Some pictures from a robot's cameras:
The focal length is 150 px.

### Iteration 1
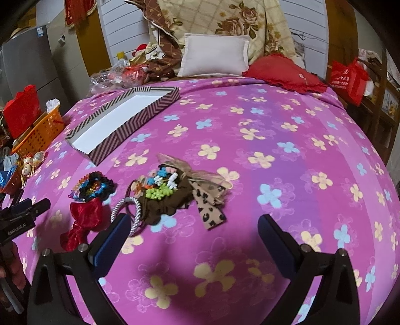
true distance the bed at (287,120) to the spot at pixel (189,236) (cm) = 34.2
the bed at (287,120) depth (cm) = 30.8
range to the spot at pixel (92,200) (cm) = 18.9
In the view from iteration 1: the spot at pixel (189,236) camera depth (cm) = 16.8
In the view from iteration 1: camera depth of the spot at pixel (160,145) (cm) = 29.1

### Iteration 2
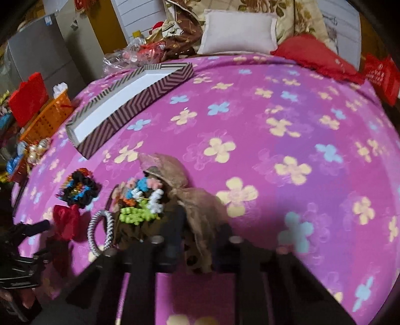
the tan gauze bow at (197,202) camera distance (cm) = 11.3
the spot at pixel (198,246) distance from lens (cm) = 10.0
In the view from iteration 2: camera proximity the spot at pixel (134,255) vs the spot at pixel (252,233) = spot at pixel (134,255)

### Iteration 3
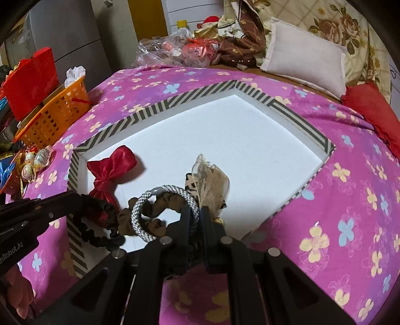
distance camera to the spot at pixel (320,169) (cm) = 14.4
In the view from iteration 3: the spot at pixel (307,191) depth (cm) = 14.6
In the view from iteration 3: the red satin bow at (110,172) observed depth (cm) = 17.3
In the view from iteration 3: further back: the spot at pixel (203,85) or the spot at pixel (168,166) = spot at pixel (203,85)
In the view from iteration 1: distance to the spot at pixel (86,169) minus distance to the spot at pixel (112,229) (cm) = 19.9
